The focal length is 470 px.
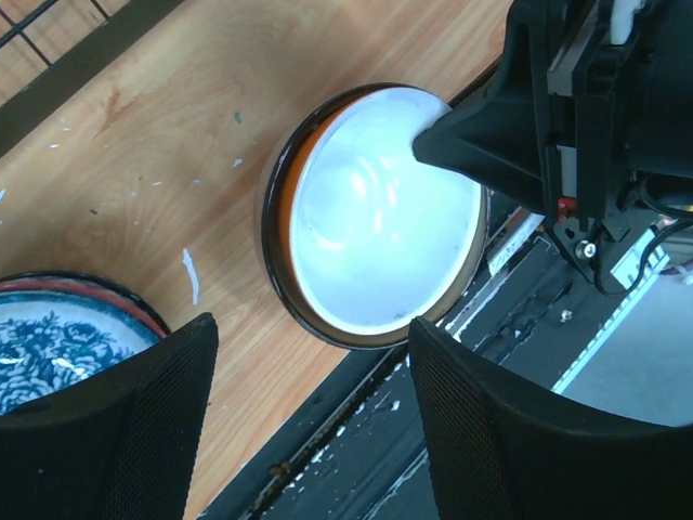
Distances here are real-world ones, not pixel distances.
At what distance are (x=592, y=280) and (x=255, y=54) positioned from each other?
294 mm

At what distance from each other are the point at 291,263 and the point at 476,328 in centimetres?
19.3

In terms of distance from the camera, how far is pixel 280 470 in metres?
0.311

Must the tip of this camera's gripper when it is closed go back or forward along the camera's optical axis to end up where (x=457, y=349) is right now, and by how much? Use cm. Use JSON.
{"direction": "back", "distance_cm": 3.7}

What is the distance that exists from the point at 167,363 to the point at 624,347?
1.329 feet

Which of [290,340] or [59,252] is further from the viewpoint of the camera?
[290,340]

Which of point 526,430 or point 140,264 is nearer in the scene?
point 526,430

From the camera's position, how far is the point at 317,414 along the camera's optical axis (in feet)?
1.031

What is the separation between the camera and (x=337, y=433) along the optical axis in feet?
1.048

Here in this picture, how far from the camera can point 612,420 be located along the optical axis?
0.072 metres

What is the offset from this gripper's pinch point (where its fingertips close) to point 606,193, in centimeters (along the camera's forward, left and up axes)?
(2.5, -10.4, 4.4)

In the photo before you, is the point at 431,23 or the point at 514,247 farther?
the point at 514,247

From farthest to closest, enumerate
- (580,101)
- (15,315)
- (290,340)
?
(290,340) > (15,315) > (580,101)

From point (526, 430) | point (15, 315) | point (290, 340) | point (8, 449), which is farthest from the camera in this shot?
point (290, 340)

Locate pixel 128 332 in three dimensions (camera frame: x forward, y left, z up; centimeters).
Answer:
(20.1, 9.7, -3.2)

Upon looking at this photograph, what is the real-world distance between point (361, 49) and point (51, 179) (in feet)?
0.631

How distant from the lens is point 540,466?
0.065 metres

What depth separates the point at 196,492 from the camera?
0.949 feet

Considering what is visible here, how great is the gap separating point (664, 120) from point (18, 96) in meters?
0.274

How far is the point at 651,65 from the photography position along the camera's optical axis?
14.8 centimetres

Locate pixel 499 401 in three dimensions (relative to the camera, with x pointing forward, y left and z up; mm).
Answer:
(82, -26, -24)

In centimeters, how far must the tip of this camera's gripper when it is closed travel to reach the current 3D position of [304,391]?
17.1

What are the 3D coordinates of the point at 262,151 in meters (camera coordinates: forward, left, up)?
(0.274, 0.050, 0.064)

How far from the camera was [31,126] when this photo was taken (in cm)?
22.8

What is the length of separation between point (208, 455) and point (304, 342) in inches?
3.68

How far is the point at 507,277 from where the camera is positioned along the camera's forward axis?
0.350 m

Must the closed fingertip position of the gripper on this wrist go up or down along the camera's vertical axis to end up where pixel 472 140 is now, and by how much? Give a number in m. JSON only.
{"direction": "up", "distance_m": 0.076}
